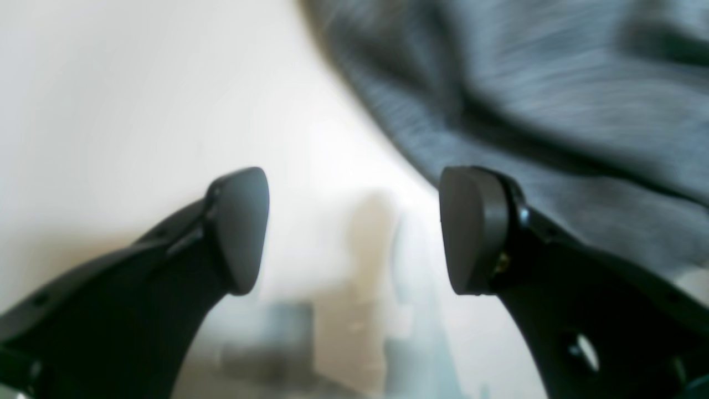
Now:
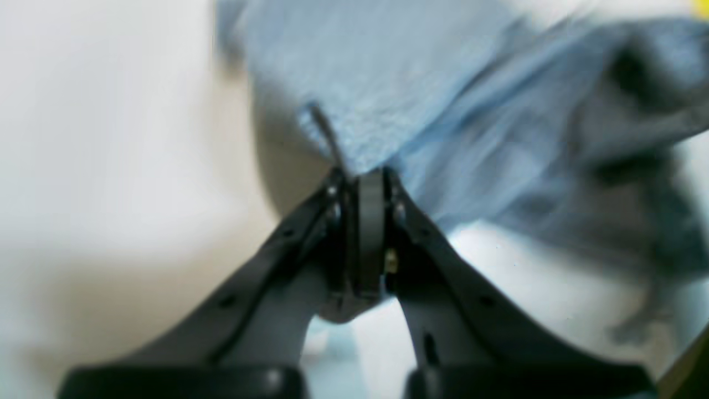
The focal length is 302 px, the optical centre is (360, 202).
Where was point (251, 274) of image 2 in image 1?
on the gripper
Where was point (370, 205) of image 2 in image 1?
moved
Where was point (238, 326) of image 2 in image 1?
on the gripper
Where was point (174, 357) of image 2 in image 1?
on the gripper
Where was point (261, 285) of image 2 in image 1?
on the gripper
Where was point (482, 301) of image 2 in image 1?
on the gripper
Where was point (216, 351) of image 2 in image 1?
on the gripper
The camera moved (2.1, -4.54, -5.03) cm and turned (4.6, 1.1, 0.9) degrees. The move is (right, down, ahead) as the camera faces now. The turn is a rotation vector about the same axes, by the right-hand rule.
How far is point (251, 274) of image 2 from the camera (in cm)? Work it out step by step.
Same point in image 1: it moves with the camera, so can't triangulate
Depth ≈ 6.8 cm
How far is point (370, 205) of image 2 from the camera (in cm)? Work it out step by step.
Same point in image 1: it moved, so can't triangulate
Depth ≈ 9.9 cm
